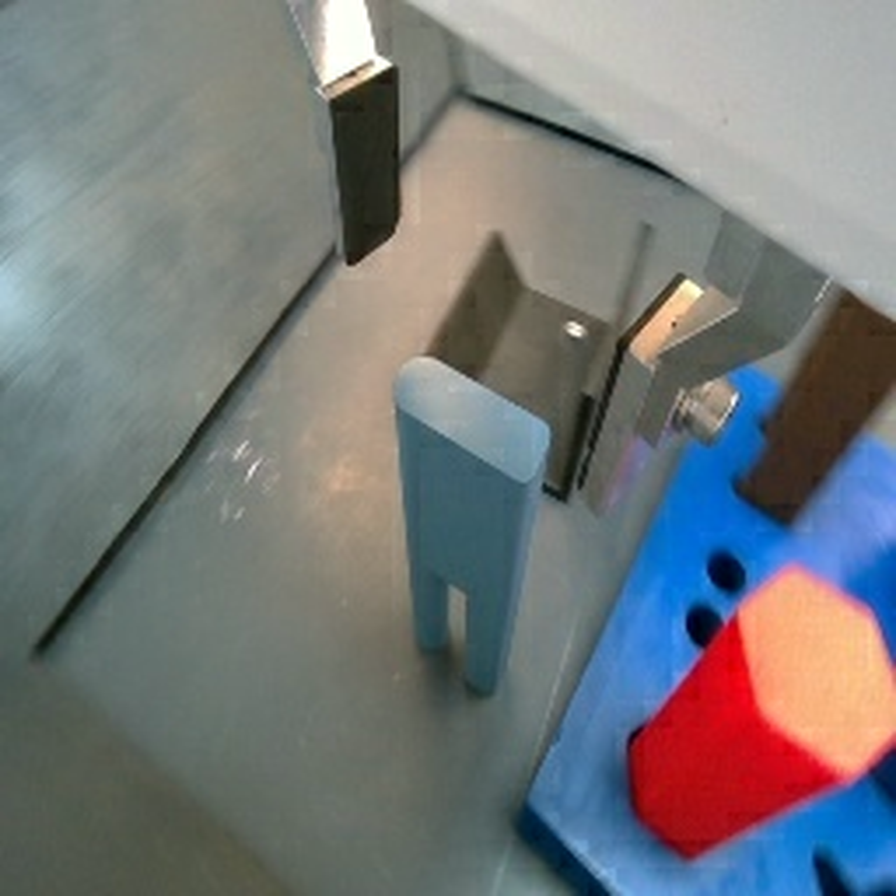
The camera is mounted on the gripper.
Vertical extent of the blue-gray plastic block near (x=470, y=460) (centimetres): 15.0
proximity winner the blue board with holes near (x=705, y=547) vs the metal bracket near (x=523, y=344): blue board with holes
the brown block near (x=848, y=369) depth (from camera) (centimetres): 21.3
